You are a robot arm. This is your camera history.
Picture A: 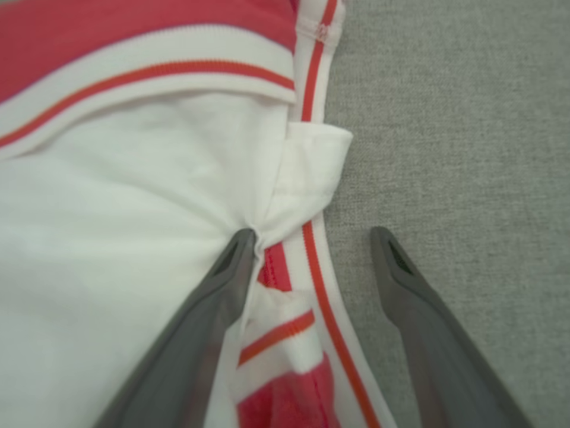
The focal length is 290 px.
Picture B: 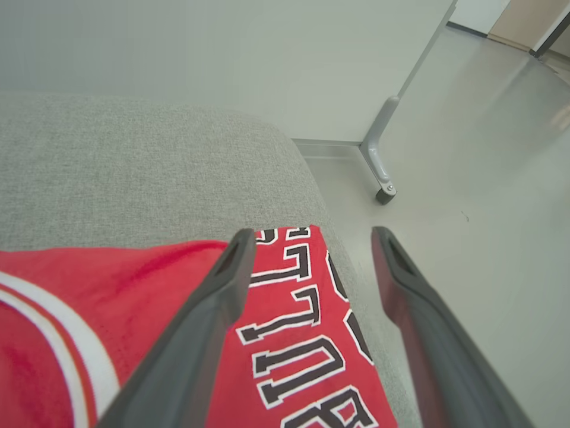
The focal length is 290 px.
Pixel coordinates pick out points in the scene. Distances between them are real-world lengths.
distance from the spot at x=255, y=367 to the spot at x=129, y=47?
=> 23.6 in
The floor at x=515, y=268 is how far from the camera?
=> 33.6 in
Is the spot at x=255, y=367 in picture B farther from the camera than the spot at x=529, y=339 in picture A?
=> yes
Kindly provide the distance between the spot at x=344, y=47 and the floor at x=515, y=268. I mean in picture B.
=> 32.4 in
